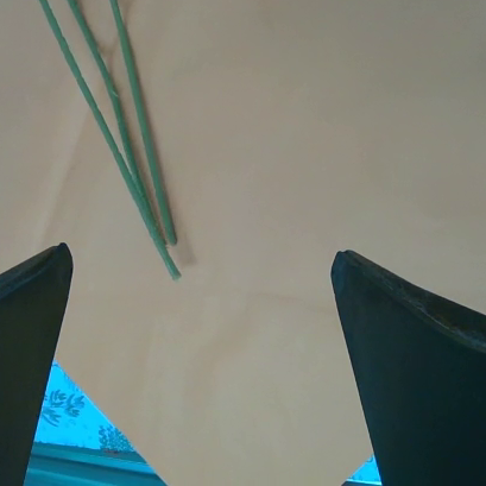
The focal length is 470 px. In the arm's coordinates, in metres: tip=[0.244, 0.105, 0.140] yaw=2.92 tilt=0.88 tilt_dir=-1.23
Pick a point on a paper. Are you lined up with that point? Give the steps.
Paper: at (363, 82)
Going straight down, the gripper lands at: (331, 203)
Error right in the image ≈ 0.013 m
Error up in the image ≈ 0.063 m
Image right, in the arm's axes = (cos(yaw), sin(yaw)) = (cos(2.92), sin(2.92)) = (-0.976, 0.220)
Image up, in the arm's axes = (-sin(yaw), cos(yaw)) = (-0.220, -0.976)
Move = error right × image right + error up × image up = 0.013 × (-0.976, 0.220) + 0.063 × (-0.220, -0.976) = (-0.027, -0.059) m
Goal = tip + move = (0.244, 0.105) + (-0.027, -0.059) = (0.217, 0.046) m
Length of the move = √((-0.027)² + (-0.059)²) = 0.065 m
Lined up (within 0.02 m)? 0.065 ≥ 0.02, so no
